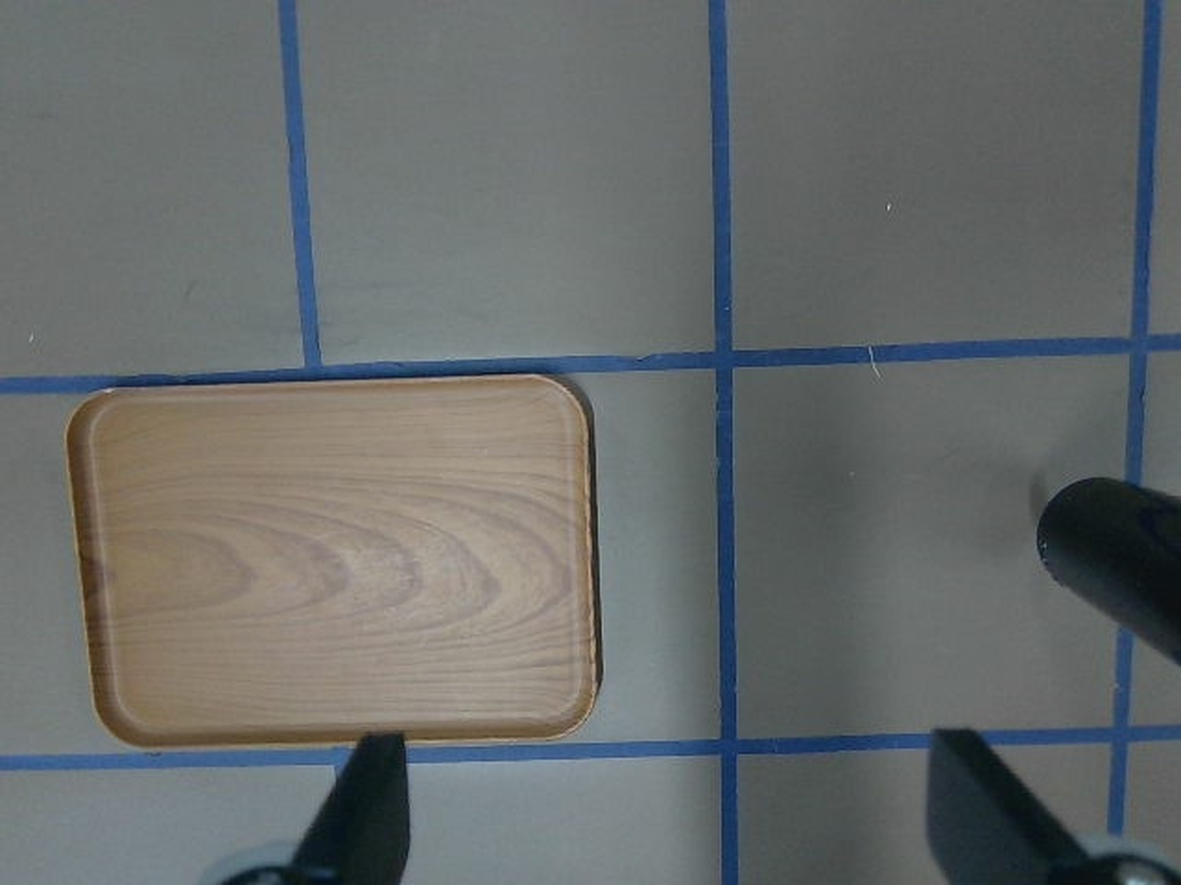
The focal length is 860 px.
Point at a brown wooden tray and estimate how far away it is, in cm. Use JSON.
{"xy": [325, 561], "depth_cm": 51.9}
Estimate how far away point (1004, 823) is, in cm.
11.9
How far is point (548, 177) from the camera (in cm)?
49.1
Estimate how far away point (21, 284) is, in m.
0.502
